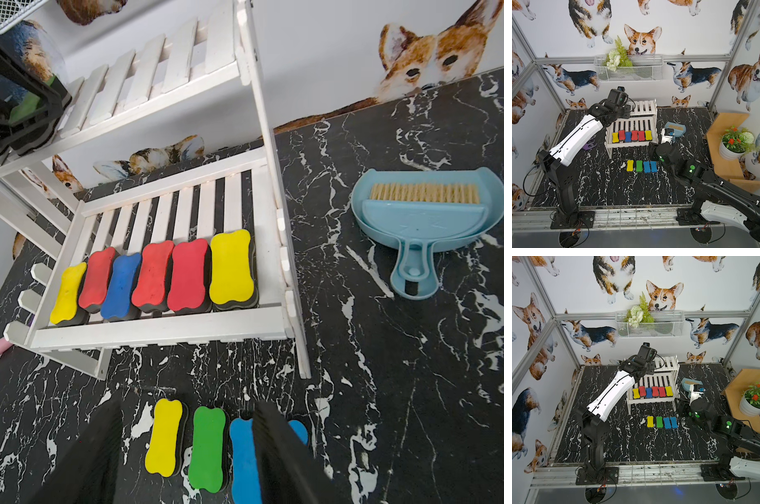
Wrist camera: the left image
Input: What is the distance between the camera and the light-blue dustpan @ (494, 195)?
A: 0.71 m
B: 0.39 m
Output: B
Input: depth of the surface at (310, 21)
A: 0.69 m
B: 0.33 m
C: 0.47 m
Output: C
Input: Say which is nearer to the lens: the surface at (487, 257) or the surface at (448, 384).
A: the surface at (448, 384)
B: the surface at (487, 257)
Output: A
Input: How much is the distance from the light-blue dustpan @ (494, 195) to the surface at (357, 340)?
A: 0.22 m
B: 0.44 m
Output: A
